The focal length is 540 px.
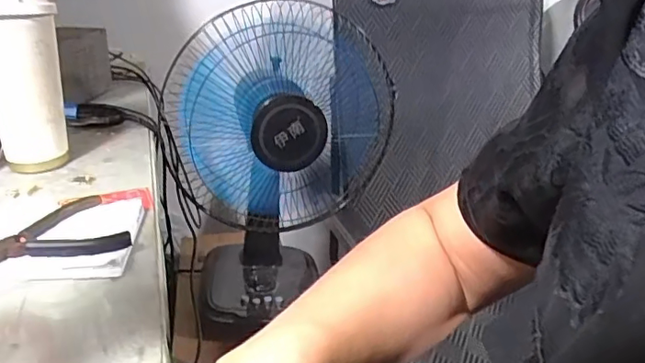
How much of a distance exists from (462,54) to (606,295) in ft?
3.417

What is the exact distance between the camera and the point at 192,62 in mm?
727

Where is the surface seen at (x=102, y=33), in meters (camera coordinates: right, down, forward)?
(-0.364, -0.245, 0.866)

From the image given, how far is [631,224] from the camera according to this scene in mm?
199

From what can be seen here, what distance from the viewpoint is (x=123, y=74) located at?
0.955 meters

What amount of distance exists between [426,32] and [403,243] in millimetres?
883

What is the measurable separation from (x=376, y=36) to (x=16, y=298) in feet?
2.924

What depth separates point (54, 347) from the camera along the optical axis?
34.3 centimetres

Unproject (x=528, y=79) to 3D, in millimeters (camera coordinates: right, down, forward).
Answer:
(452, -226, 1233)

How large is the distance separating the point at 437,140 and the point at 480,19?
10.94 inches

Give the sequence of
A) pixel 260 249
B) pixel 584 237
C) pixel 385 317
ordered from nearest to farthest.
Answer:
1. pixel 584 237
2. pixel 385 317
3. pixel 260 249

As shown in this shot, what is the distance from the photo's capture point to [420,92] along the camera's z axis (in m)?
1.144

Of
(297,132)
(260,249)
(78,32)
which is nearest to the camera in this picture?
(297,132)

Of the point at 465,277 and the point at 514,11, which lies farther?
the point at 514,11

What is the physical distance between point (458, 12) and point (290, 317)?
1029 millimetres

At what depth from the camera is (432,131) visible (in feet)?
3.840

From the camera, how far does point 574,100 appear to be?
263mm

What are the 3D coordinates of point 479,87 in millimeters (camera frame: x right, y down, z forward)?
(336, -203, 1197)

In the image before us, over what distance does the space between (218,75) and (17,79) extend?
245mm

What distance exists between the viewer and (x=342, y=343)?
11.69 inches

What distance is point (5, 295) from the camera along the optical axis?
14.93 inches

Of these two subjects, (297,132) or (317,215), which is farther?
(317,215)
